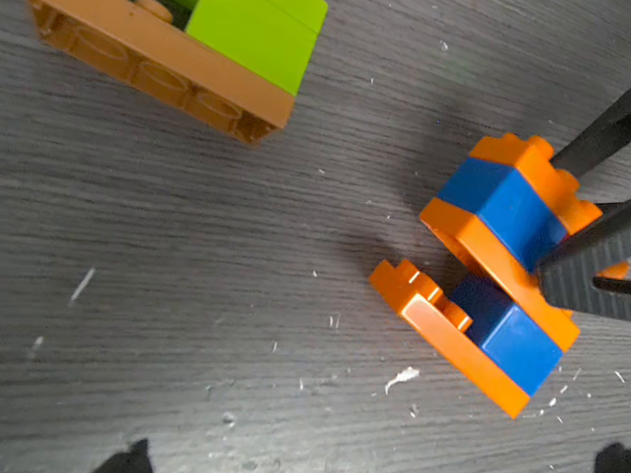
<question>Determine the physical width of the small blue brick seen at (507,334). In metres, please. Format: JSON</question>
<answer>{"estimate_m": 0.018}</answer>
